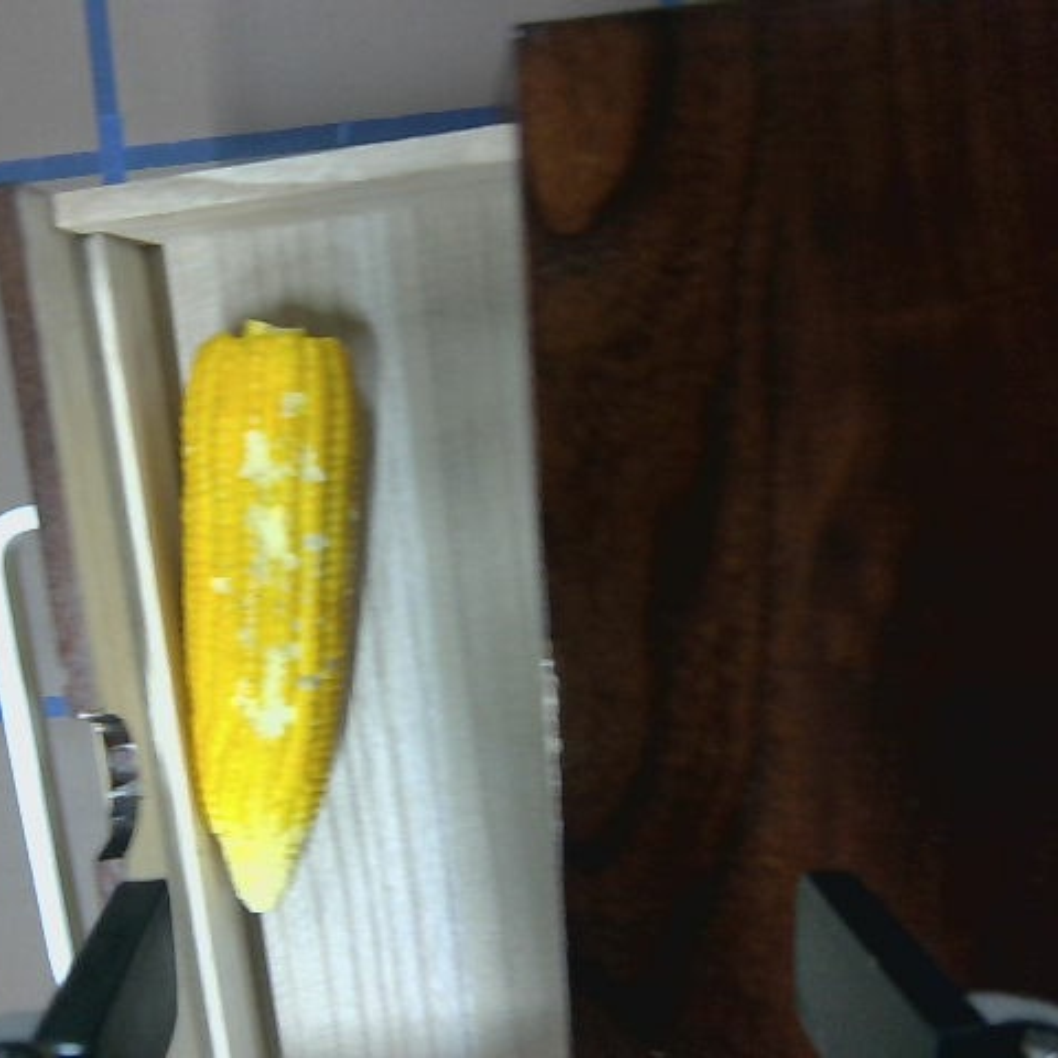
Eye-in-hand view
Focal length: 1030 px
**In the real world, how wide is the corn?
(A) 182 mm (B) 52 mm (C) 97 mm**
B

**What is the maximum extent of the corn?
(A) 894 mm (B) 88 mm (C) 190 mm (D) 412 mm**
C

